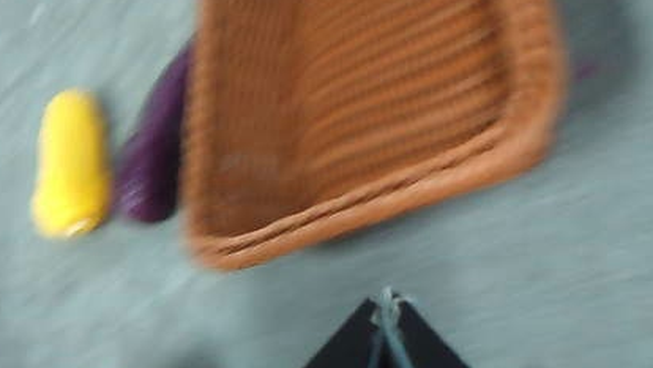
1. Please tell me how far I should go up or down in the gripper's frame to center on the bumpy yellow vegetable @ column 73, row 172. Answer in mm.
down: 101 millimeters
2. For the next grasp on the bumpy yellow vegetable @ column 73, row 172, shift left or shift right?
left
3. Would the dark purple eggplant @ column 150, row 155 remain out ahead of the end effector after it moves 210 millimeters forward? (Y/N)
Y
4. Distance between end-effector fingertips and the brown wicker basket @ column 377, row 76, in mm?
about 255 millimeters
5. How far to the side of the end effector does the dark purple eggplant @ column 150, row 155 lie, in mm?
left: 147 millimeters
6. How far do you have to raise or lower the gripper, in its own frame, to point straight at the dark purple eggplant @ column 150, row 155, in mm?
down: 72 millimeters
